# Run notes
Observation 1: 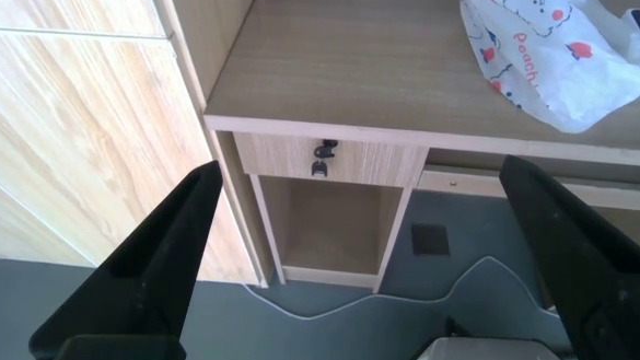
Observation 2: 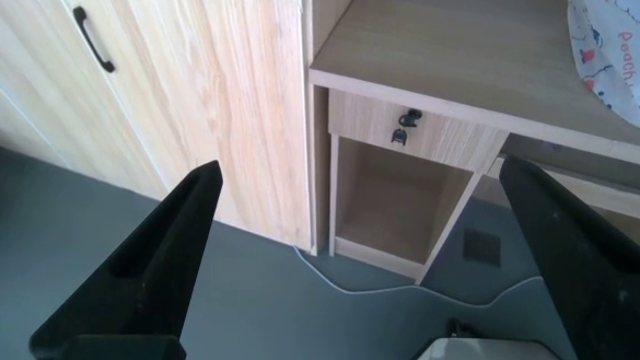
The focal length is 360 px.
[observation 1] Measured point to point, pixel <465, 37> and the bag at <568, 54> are 22.2 cm apart.
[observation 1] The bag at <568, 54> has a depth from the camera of 43.2 cm.
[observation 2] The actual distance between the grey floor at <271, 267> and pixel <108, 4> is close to 81.2 cm.
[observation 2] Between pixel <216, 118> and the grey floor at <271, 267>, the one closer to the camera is pixel <216, 118>.
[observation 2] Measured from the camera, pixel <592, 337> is 8.5 cm away.
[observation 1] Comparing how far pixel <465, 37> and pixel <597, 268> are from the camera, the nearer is pixel <597, 268>.
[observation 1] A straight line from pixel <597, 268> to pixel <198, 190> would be 10.9 cm long.
